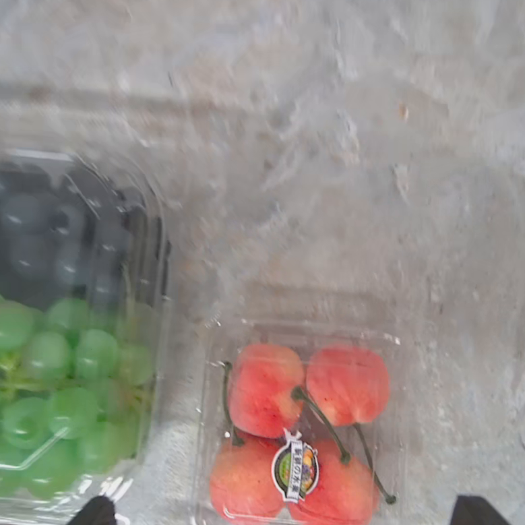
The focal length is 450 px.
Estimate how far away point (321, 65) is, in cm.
28.2
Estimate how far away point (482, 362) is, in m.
0.258
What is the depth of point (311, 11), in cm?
28.7
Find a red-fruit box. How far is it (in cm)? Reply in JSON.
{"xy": [295, 481], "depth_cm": 20.8}
